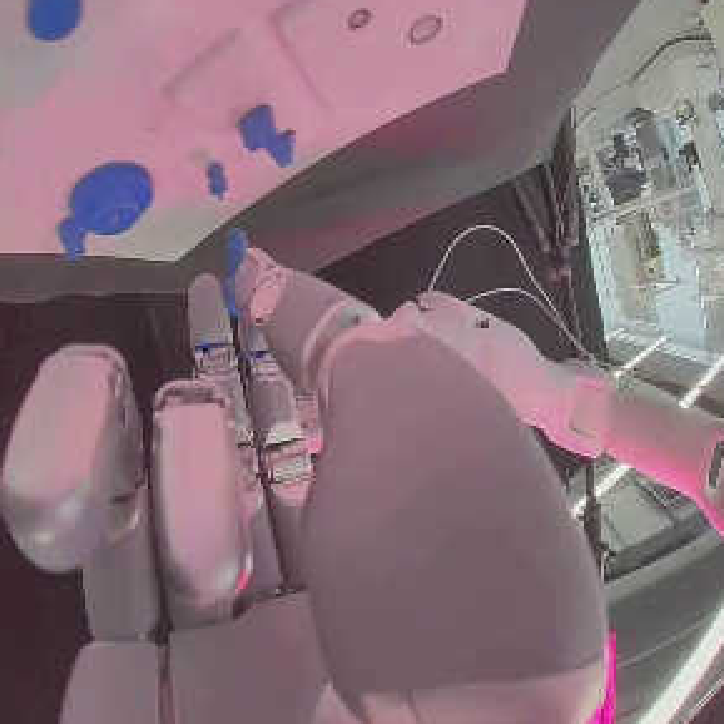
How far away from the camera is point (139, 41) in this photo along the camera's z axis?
0.355 feet

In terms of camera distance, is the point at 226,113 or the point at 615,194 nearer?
the point at 226,113

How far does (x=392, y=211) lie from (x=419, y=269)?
162mm

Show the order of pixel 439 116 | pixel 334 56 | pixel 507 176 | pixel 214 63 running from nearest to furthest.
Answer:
pixel 214 63 → pixel 334 56 → pixel 439 116 → pixel 507 176

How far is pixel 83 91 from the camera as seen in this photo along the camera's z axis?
11.1cm

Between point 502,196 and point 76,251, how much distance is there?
2.369 feet

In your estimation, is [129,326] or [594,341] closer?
[129,326]

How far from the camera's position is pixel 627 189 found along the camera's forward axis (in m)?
2.473

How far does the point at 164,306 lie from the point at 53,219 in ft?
2.939

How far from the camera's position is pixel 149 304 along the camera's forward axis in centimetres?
94.7

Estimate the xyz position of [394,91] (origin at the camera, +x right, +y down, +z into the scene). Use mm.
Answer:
(27, -171, 237)

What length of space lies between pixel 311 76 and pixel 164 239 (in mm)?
209

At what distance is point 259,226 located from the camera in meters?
0.394

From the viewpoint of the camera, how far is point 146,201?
8.06 inches

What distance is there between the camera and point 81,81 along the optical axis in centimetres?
10.6

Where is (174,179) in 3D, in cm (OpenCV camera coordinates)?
(-14.2, -11.5, 22.2)

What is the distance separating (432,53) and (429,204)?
40.7 centimetres

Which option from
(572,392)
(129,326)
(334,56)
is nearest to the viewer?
(334,56)

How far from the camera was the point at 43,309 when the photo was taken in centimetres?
55.9

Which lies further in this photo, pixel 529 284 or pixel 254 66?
pixel 529 284

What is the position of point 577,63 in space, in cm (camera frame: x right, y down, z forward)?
(22.4, -24.9, 26.2)

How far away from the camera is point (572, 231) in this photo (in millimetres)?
624

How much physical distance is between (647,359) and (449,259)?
13.079 feet
